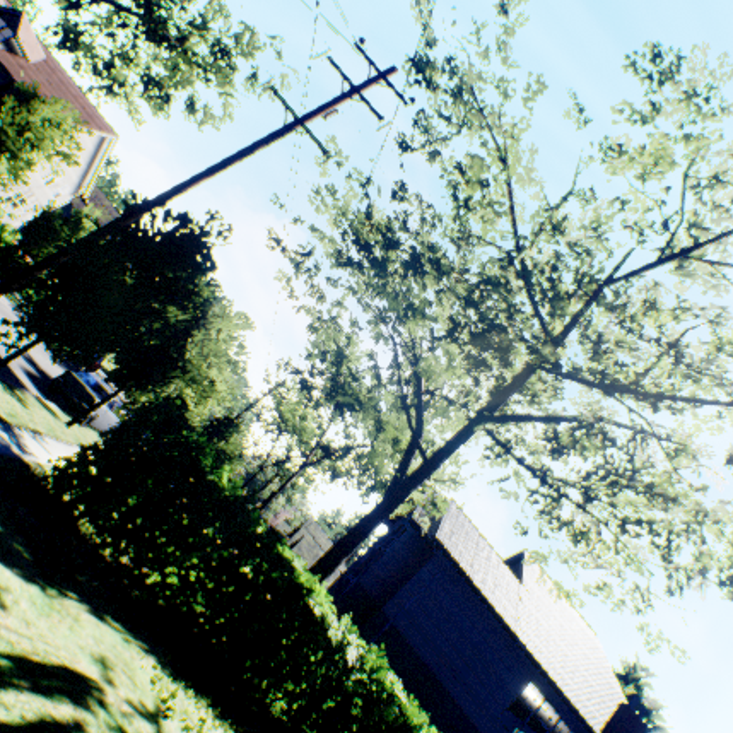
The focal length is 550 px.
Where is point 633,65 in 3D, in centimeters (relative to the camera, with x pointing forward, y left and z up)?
(841, -424, 477)

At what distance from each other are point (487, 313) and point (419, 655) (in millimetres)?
14832

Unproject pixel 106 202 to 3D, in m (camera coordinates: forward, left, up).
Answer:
(71.83, 33.48, 21.36)

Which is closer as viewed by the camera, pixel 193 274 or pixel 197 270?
pixel 193 274

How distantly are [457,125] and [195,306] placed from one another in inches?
298

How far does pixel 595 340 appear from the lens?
1251 cm

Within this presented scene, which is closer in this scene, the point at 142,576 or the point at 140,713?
the point at 140,713

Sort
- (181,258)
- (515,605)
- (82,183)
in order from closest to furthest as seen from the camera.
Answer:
1. (181,258)
2. (515,605)
3. (82,183)

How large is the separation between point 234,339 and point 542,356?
44.1 ft

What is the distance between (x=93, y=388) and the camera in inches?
841

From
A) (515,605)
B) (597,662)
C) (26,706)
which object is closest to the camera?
(26,706)

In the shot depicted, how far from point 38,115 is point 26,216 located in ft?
96.6

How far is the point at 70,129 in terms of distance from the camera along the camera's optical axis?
22.7 meters

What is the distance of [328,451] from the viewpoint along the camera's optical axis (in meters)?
45.4

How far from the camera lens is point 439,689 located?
21.2 meters

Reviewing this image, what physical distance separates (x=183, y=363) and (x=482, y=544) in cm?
1546

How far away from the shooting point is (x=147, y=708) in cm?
749

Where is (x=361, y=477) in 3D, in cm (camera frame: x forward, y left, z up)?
(4494, 31, -902)

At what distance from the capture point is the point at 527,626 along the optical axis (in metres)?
23.1

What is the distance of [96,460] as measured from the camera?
11.9m

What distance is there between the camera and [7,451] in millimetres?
11574

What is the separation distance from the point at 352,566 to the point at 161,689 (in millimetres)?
18192

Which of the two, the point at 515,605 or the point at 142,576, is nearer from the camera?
the point at 142,576
